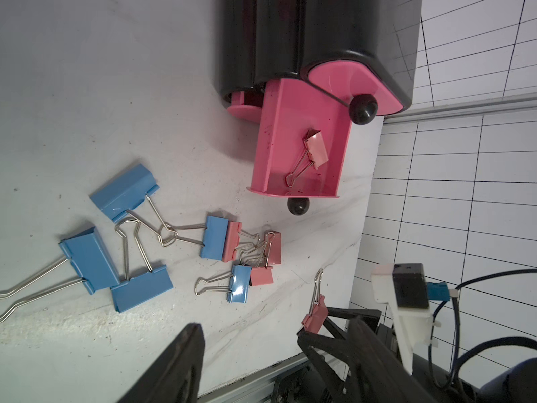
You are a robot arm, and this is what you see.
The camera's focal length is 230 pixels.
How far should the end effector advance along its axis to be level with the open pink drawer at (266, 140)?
Roughly 6.9in
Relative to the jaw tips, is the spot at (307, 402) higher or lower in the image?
Lower
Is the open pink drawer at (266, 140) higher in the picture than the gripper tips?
Yes
